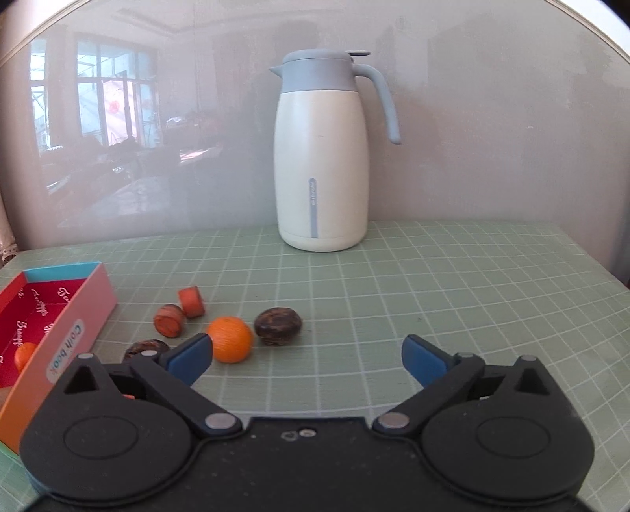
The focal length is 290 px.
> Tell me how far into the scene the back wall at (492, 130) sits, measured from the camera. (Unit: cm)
41.6 centimetres.
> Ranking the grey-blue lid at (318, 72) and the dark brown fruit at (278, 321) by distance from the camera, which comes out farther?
It's the grey-blue lid.
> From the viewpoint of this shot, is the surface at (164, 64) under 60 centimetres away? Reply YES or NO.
YES
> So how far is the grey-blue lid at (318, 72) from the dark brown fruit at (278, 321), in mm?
Best guess: 283 millimetres.
